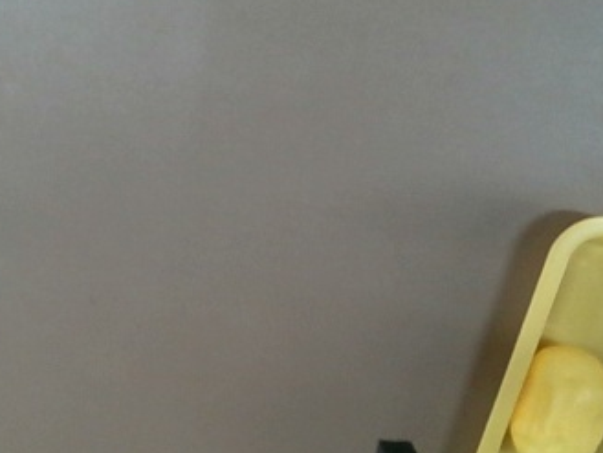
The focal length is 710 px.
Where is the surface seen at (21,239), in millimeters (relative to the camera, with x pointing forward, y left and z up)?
(539, 221, -10)

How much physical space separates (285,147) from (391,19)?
0.385ft

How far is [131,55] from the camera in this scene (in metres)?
0.515

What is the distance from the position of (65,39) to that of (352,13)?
0.212 metres

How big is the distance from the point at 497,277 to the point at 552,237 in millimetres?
48

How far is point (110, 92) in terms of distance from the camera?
0.520 metres

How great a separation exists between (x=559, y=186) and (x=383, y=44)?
16.2 cm

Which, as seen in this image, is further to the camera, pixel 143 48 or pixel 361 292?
pixel 361 292

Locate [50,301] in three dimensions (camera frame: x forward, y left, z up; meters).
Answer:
(0.548, 0.200, -0.060)

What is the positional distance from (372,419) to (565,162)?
0.239 metres

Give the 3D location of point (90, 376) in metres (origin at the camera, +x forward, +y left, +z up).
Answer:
(0.560, 0.171, -0.122)

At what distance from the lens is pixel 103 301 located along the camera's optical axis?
0.549 meters

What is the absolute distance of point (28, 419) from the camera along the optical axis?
0.566 metres

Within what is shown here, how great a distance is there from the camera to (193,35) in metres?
0.513

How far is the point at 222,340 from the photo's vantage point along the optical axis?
554mm

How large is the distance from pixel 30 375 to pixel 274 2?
0.350 meters

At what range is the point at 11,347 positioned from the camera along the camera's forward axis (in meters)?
0.555

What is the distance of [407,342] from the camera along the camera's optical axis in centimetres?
55.5

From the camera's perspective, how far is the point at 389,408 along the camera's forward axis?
56.5cm

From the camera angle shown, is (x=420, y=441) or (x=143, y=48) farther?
(x=420, y=441)

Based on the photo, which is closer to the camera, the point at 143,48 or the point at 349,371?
the point at 143,48
